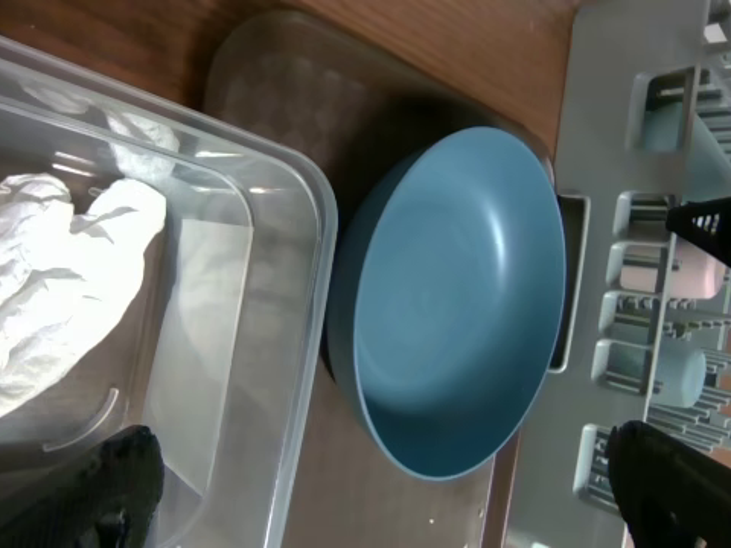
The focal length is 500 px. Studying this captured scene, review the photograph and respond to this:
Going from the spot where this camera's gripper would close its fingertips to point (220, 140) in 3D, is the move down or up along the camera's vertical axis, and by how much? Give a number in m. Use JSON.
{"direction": "up", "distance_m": 0.066}

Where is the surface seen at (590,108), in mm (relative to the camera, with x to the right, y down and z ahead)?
(181, -133, 391)

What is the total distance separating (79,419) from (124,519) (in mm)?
131

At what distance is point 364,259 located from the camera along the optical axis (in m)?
0.219

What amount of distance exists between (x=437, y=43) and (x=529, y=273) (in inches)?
6.56

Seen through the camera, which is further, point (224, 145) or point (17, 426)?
point (17, 426)

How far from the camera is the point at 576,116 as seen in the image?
398 mm

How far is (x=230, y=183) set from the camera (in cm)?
15.5

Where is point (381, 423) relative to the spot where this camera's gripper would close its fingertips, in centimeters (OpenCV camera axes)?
(0.7, 5.3, 19.0)

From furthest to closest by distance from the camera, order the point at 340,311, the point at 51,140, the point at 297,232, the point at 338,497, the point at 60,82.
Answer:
the point at 338,497
the point at 340,311
the point at 51,140
the point at 297,232
the point at 60,82

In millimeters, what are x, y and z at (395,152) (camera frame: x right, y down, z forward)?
(18, -71, 290)

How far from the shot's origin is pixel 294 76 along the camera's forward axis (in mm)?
239

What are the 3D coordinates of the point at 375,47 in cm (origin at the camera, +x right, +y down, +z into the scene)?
(0.6, -12.3, 26.8)

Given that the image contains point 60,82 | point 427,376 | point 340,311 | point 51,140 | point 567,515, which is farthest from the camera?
point 567,515

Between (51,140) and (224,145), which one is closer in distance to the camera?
(224,145)

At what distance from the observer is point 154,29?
7.71 inches

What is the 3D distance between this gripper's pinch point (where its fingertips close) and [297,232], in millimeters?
72

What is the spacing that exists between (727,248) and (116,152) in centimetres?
37.4

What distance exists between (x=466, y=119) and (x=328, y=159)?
0.394ft

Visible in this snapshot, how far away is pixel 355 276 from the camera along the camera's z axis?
0.222 m

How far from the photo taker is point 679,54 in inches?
13.75

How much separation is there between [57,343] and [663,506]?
187mm

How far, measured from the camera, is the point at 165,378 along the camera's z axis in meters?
0.195

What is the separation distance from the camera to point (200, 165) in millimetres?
146

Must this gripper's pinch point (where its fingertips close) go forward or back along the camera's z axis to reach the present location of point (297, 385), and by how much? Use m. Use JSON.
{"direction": "forward", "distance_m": 0.049}

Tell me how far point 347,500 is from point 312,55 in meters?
0.251
